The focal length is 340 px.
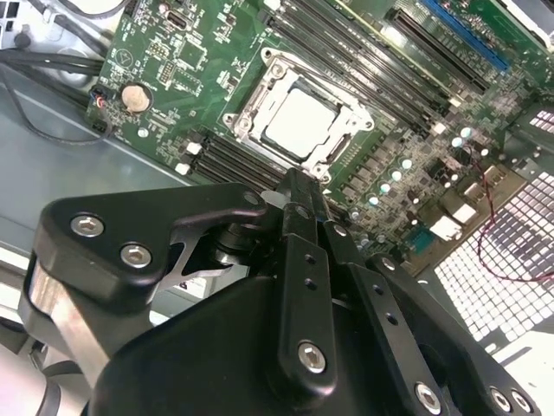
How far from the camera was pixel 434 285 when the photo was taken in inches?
11.37

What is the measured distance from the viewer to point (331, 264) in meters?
0.11

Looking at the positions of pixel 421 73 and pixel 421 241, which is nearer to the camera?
pixel 421 73

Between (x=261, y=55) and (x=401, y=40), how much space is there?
9.9cm

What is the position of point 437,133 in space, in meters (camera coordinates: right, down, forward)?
(0.129, -0.059, 0.272)

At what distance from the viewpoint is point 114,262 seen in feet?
0.22

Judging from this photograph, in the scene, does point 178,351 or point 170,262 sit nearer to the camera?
point 178,351

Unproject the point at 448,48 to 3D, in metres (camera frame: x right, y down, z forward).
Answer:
(0.124, -0.113, 0.243)

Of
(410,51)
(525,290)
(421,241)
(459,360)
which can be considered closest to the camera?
(459,360)

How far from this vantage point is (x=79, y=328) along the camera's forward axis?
66 millimetres

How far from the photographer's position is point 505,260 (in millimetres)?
243

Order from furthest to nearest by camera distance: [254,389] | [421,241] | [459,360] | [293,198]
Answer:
[421,241], [293,198], [459,360], [254,389]

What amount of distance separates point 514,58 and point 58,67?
0.32 m

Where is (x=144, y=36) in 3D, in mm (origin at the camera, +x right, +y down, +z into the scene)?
(-92, -120, 240)

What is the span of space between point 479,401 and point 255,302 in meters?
0.06

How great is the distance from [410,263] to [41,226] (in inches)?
12.19

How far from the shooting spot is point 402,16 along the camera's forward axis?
229 millimetres

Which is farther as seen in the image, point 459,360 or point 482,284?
point 482,284

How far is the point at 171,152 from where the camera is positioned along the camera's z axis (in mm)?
283

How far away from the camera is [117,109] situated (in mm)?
265

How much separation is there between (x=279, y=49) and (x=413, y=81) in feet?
0.34

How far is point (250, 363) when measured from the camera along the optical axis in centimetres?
6.5

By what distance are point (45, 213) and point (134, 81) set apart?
21.7cm
